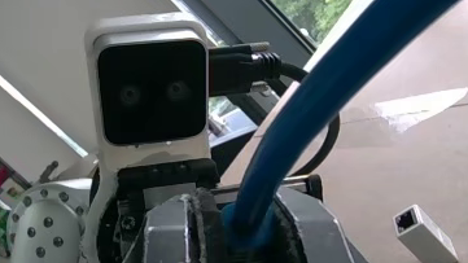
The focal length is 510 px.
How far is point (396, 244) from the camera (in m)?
0.329
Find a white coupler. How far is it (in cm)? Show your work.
Position in the image: (425, 237)
Edge pixels: (411, 253), (439, 227)
Apparent span = √((439 - 411)² + (253 - 227)²) = 38 px
True span ≈ 2.1 cm
Distance = focal length · true span / apparent span = 510 · 2.1 / 38 = 28.2 cm
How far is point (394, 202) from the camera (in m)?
0.361
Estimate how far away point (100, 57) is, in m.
0.182
